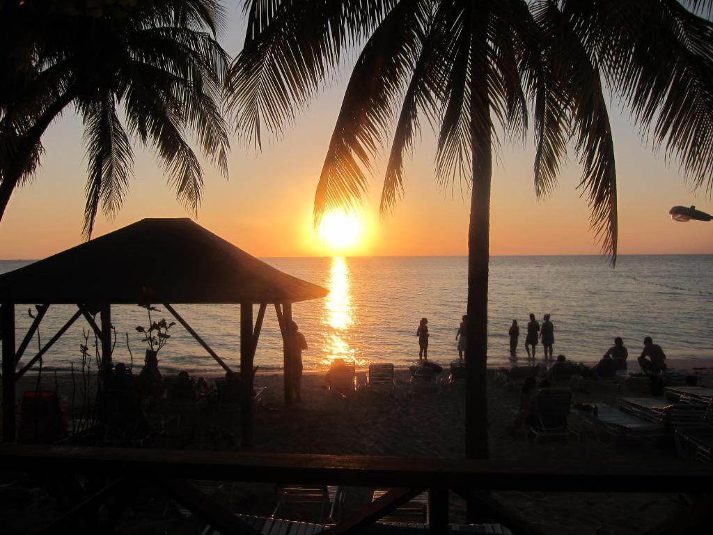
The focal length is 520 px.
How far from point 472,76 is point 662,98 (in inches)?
79.1

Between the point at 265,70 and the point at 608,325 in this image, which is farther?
the point at 608,325

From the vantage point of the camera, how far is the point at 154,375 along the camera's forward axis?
10117 mm

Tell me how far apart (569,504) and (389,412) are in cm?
501

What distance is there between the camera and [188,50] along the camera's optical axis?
1072cm

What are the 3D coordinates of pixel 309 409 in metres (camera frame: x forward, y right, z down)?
(11.34, -1.03, 3.13)

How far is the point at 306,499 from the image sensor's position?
601 centimetres

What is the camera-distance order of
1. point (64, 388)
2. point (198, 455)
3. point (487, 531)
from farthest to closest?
point (64, 388) > point (487, 531) > point (198, 455)

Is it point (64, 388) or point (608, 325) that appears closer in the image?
point (64, 388)

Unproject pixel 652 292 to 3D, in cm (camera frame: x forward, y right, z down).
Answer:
(6650, 3818, 319)

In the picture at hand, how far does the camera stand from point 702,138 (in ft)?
16.5

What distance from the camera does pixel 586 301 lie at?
5691cm

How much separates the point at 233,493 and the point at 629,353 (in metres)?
26.5

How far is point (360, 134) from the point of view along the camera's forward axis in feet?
20.2

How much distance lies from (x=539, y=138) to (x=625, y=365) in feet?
34.3

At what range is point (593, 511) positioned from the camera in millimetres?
6625

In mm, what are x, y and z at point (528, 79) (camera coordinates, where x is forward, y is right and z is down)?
(6703, 2229, -2446)

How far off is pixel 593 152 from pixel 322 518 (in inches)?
198

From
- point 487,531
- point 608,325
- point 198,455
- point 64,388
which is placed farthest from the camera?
point 608,325

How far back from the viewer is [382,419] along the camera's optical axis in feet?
35.5

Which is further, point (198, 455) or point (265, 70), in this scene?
point (265, 70)

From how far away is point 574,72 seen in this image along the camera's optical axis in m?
5.32

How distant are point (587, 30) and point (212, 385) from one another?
11.4 m
